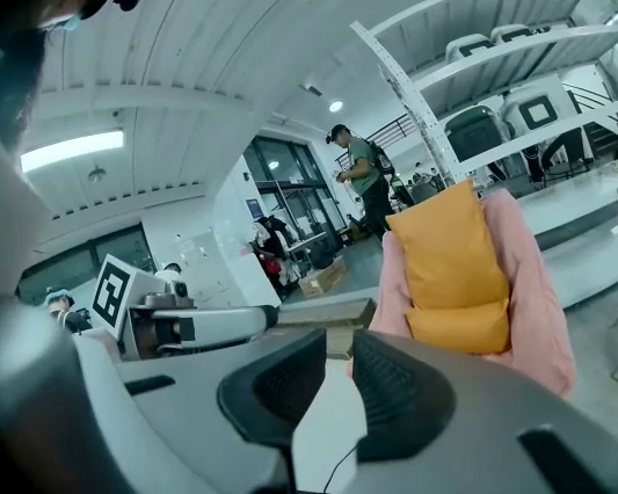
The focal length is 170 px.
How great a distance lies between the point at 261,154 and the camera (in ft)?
16.549

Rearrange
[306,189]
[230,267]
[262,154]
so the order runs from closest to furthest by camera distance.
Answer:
[230,267] → [262,154] → [306,189]

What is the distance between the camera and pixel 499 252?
0.399 meters

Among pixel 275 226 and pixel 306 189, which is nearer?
pixel 275 226

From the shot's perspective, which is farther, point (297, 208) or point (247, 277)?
point (297, 208)

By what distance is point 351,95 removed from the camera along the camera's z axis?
4714 millimetres

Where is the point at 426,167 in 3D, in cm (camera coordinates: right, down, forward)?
(385.4, -273.4, 478.8)

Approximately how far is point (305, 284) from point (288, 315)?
0.520 metres

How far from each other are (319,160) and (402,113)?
352.9cm

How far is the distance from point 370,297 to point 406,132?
6.070 meters

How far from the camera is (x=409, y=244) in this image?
600mm

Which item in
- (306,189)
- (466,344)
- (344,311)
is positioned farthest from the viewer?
(306,189)

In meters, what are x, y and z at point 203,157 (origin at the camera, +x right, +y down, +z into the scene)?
(-1.628, -1.330, 2.364)

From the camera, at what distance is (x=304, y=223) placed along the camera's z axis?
17.299 feet

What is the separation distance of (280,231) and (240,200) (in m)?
1.113

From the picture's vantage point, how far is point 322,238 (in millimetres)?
3251

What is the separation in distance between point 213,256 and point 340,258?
201.3 centimetres

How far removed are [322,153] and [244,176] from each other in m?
3.980

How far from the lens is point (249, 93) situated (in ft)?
5.272

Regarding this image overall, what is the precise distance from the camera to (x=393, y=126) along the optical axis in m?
5.003

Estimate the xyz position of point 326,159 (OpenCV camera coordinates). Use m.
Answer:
(0.623, -3.538, 6.641)

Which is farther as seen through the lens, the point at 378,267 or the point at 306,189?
the point at 306,189

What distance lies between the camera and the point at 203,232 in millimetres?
2657
